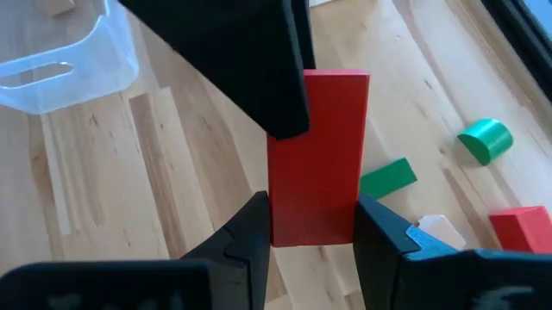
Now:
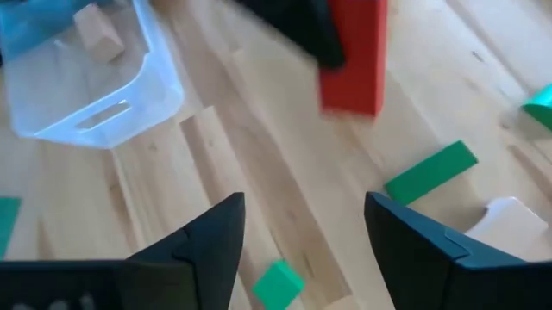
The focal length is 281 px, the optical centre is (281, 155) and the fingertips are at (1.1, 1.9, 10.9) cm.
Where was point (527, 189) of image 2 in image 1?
[454, 210]
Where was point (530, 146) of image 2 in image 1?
[460, 172]
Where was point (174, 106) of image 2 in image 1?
[126, 79]
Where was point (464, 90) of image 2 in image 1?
[414, 114]
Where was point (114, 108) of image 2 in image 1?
[52, 68]
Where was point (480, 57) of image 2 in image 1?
[431, 86]
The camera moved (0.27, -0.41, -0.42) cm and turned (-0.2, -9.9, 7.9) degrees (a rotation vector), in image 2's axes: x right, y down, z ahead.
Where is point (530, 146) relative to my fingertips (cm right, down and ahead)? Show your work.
Same point in image 1: (460, 172)
Lens distortion: small
With the camera's turn undone = (460, 172) rotated by (0.2, 9.9, -7.9) degrees = (538, 141)
Shift in x = 538 − 530 = 8 px, too small to triangulate
Depth by eye ≈ 24.1 cm
Right of the camera ≈ 21.6 cm
Down from the camera ≈ -0.8 cm
Offset = (right, down, depth) − fingertips = (21.6, -0.8, 24.1) − (1.1, 1.9, 10.9) = (20.5, -2.7, 13.2) cm
Would closing now pinch that exact spot? no
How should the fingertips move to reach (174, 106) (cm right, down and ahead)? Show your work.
Same point in image 1: (126, 79)
Lens distortion: small
With the camera's turn undone = (126, 79) rotated by (0.2, 9.9, -7.9) degrees = (176, 101)
Shift in y = 101 − 106 = -5 px, too small to triangulate
Depth by eye ≈ 31.1 cm
Right of the camera = (x − centre x) × depth / focal length = (174 − 281) × 31.1 / 281 = -11.8 cm
Down from the camera = (y − centre y) × depth / focal length = (106 − 155) × 31.1 / 281 = -5.4 cm
Offset = (right, down, depth) − fingertips = (-11.8, -5.4, 31.1) − (1.1, 1.9, 10.9) = (-12.9, -7.3, 20.2) cm
Would closing now pinch that exact spot? no
